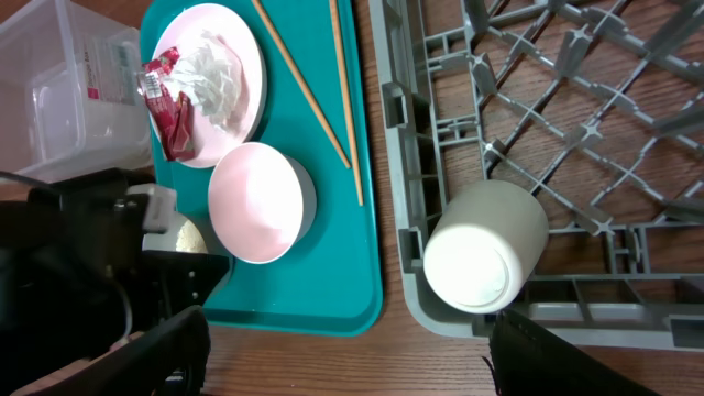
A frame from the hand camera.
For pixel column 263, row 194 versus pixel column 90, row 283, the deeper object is pixel column 263, row 194.
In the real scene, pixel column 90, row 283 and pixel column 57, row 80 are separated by 508 millimetres, point to point.
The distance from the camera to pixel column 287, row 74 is 379 millimetres.
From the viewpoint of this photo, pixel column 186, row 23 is 416 millimetres away.
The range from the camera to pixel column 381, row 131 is 339 millimetres.
